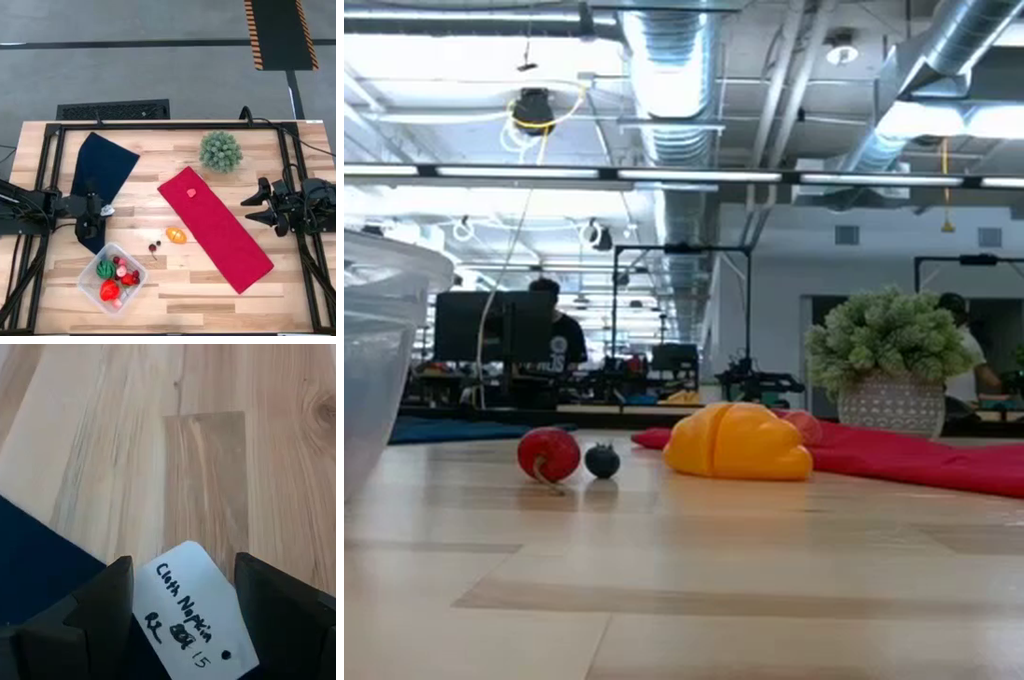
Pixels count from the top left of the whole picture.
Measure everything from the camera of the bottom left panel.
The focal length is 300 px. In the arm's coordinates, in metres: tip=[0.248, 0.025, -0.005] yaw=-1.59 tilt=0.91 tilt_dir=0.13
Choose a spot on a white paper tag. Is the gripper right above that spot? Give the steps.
White paper tag: at (192, 615)
Going straight down, the gripper lands at: (183, 571)
Gap right in the image ≈ 0.002 m
Gap up in the image ≈ -0.016 m
Image right, in the arm's axes = (cos(yaw), sin(yaw)) = (cos(-1.59), sin(-1.59)) = (-0.019, -1.000)
Image up, in the arm's axes = (-sin(yaw), cos(yaw)) = (1.000, -0.019)
Move = gap right · image right + gap up · image up = 0.002 · (-0.019, -1.000) + (-0.016) · (1.000, -0.019) = (-0.016, -0.002) m
New position = tip + move = (0.248, 0.025) + (-0.016, -0.002) = (0.232, 0.023) m
Length of the move = √((-0.016)² + (-0.002)²) = 0.016 m
Lined up (within 0.02 m)? 0.016 < 0.02, so yes
